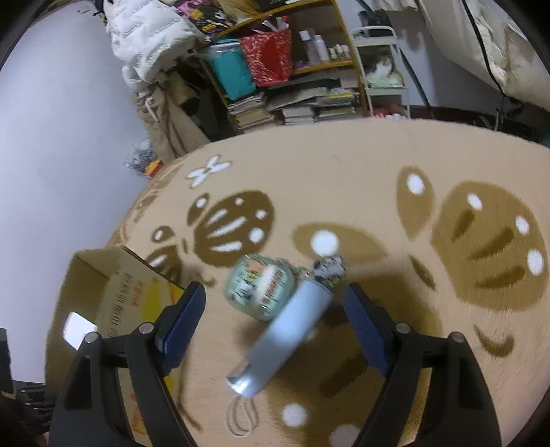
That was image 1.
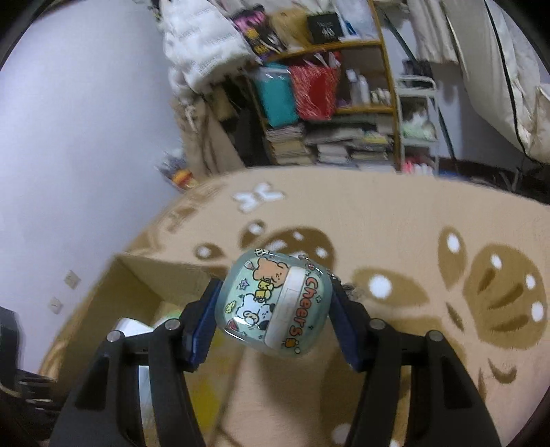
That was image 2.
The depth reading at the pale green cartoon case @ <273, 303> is 3.6 inches.
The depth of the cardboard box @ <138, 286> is 8.8 inches.
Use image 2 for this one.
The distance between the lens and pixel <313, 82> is 27.6 inches.
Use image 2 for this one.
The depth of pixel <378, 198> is 12.2 inches.
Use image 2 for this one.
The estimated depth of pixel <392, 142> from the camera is 33.1 inches.
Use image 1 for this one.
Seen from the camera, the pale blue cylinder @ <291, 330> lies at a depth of 5.6 inches.
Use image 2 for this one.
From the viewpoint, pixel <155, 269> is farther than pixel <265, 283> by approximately 3.6 inches.
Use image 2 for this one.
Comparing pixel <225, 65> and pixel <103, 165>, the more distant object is pixel <103, 165>.
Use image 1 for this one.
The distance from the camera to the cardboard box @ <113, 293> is 4.8 inches.
